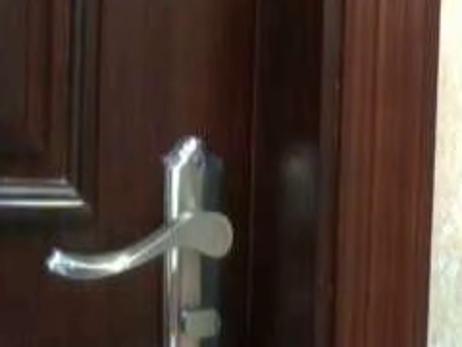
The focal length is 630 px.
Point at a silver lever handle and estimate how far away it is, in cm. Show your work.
Pixel: (203, 230)
Opposite edges: (46, 263), (232, 230)
Apparent span = √((232 - 46)² + (263 - 230)²) = 189 px
Physical span ≈ 11.8 cm
Distance from the camera = focal length · physical span / apparent span = 630 · 11.8 / 189 = 39.3 cm
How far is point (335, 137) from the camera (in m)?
0.395
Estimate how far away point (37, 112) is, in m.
0.400
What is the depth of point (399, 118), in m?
0.395
